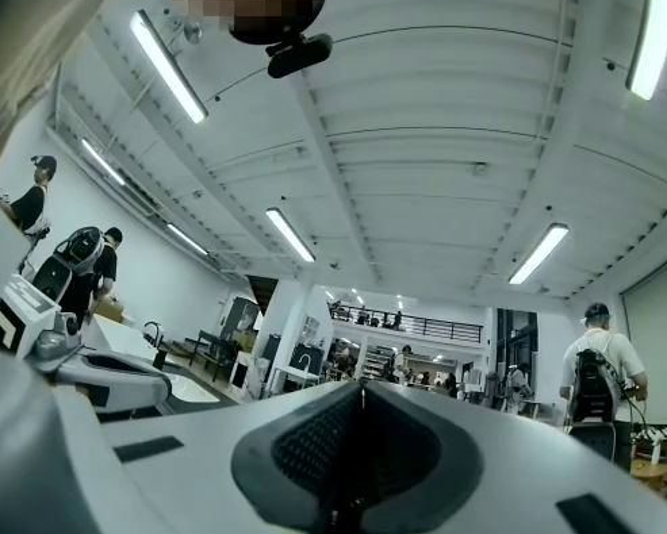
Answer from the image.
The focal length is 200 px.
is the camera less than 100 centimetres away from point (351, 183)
No.
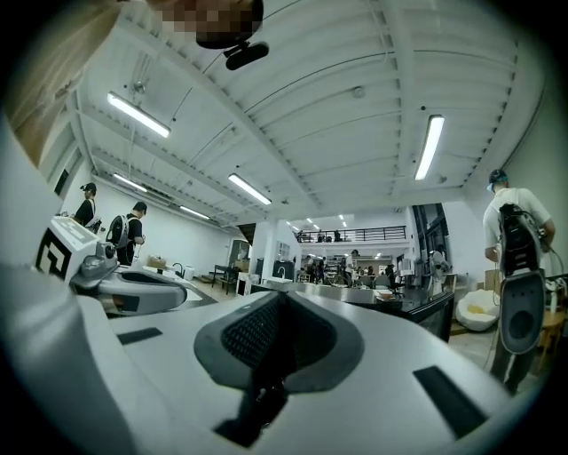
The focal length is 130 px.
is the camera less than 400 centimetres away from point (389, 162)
Yes.
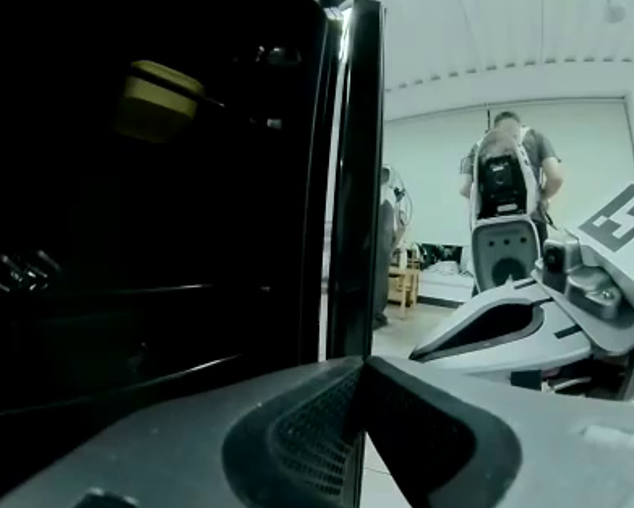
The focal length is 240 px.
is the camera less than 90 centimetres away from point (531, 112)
No.
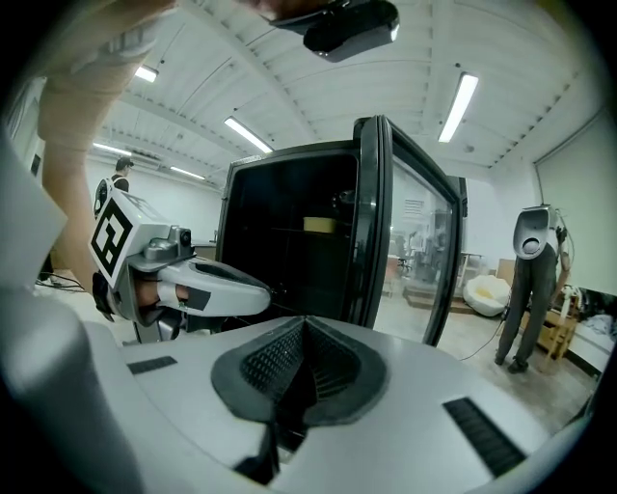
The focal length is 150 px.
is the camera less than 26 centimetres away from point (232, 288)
Yes.
